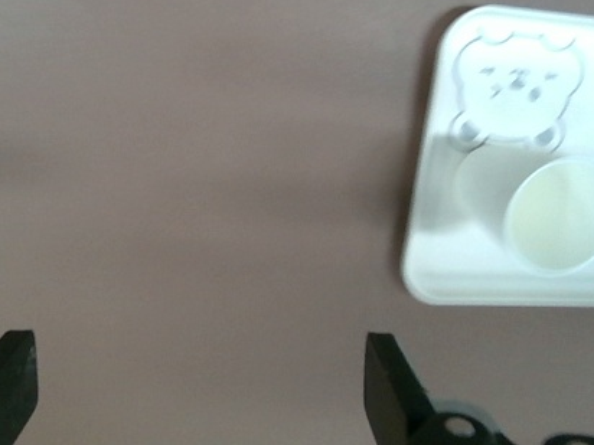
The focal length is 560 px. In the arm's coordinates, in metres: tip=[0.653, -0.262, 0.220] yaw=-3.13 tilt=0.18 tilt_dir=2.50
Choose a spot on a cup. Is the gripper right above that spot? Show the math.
Cup: at (558, 215)
Spot straight below the gripper: (172, 179)
Offset right in the image ≈ 0.239 m
Offset up in the image ≈ -0.020 m
Image right, in the arm's axes = (cos(yaw), sin(yaw)) = (cos(-3.13), sin(-3.13)) = (-1.000, -0.012)
Image up, in the arm's axes = (-sin(yaw), cos(yaw)) = (0.012, -1.000)
Move = offset right × image right + offset up × image up = 0.239 × (-1.000, -0.012) + (-0.020) × (0.012, -1.000) = (-0.239, 0.017) m
Goal = tip + move = (0.653, -0.262) + (-0.239, 0.017) = (0.414, -0.245) m
Distance to move = √((-0.239)² + 0.017²) = 0.240 m
Lined up (within 0.02 m)? 0.240 ≥ 0.02, so no
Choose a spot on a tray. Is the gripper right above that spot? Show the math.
Tray: at (490, 284)
Spot straight below the gripper: (172, 179)
Offset right in the image ≈ 0.243 m
Offset up in the image ≈ -0.099 m
Image right, in the arm's axes = (cos(yaw), sin(yaw)) = (cos(-3.13), sin(-3.13)) = (-1.000, -0.012)
Image up, in the arm's axes = (-sin(yaw), cos(yaw)) = (0.012, -1.000)
Move = offset right × image right + offset up × image up = 0.243 × (-1.000, -0.012) + (-0.099) × (0.012, -1.000) = (-0.244, 0.096) m
Goal = tip + move = (0.653, -0.262) + (-0.244, 0.096) = (0.409, -0.166) m
Distance to move = √((-0.244)² + 0.096²) = 0.262 m
Lined up (within 0.02 m)? 0.262 ≥ 0.02, so no
